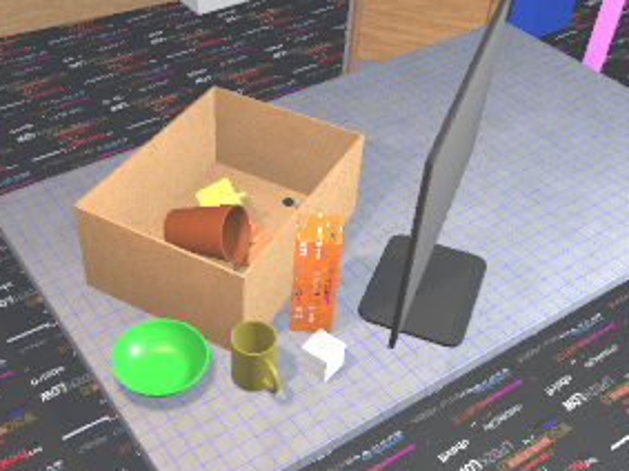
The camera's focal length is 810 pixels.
What's the depth of the box at column 316, row 272 in this frame? Roughly is fine.
=> 118 cm
Tell me the distance from the camera to the mug at column 254, row 365. Roughly is fine.
=> 113 cm
Work out how far the bowl at column 158, row 358 is from the box at column 316, row 272. Roughly is fine.
=> 27 cm
